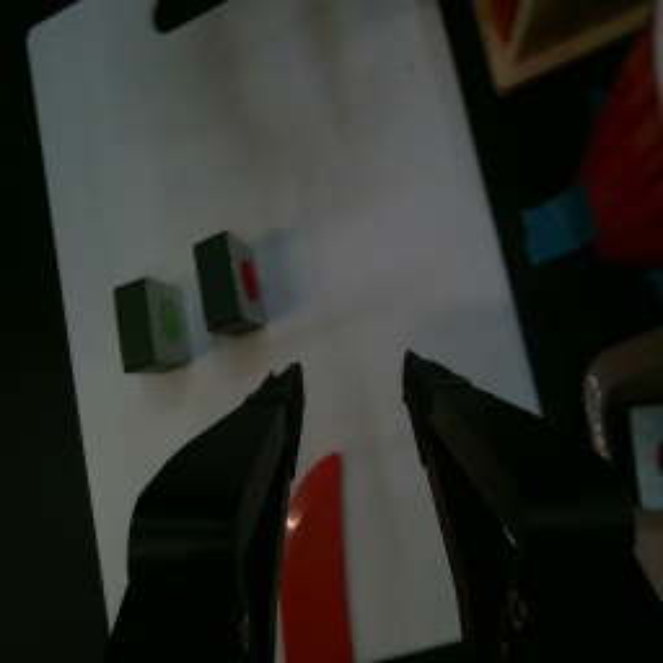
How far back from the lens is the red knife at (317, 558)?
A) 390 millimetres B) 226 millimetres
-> B)
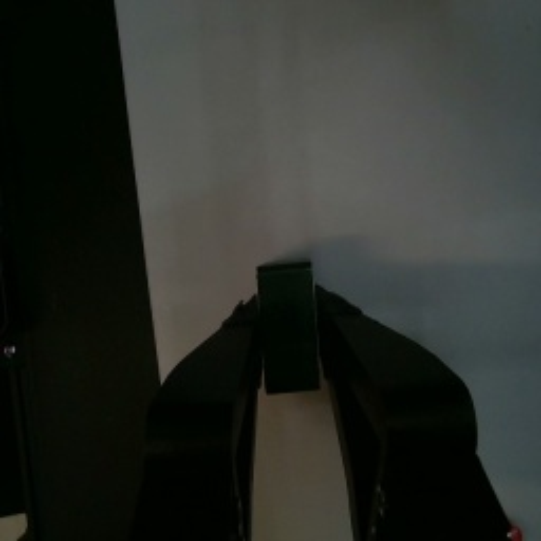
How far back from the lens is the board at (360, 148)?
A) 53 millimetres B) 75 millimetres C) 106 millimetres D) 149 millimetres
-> D)
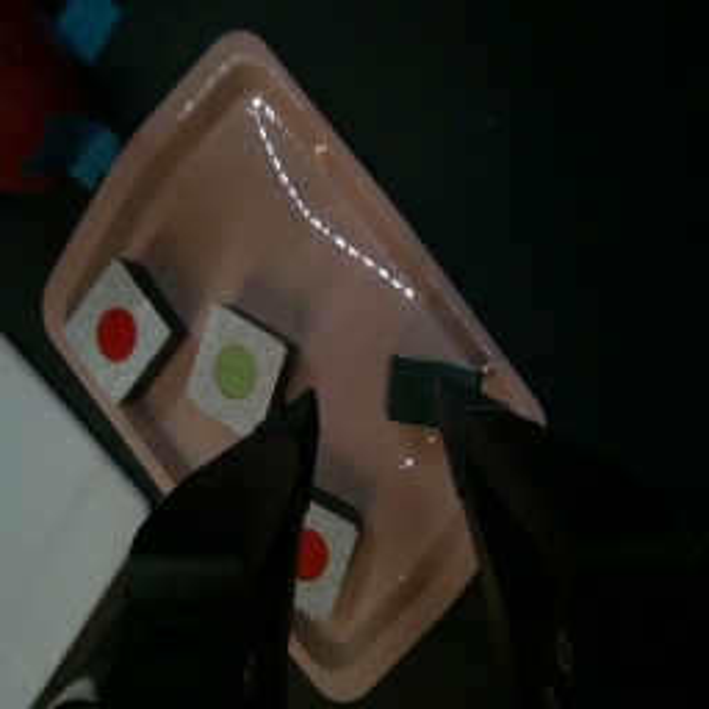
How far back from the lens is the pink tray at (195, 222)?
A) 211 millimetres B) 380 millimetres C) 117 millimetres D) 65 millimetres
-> A)
